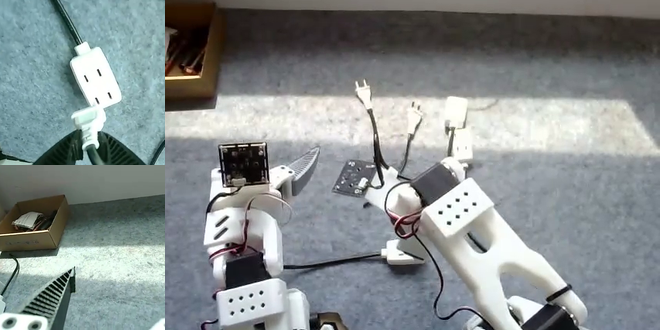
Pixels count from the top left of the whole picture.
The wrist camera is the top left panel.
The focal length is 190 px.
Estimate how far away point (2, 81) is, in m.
0.177
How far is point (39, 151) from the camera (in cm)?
21.1
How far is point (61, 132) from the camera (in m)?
0.200
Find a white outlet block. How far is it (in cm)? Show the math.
Position in the image: (96, 80)
Edge pixels: (79, 44), (108, 106)
Span in pixels = √((108 − 79)² + (106 − 44)²) = 68 px
Real span ≈ 5.7 cm
Distance = focal length × real span ÷ span in pixels = 190 × 5.7 ÷ 68 = 15.9 cm
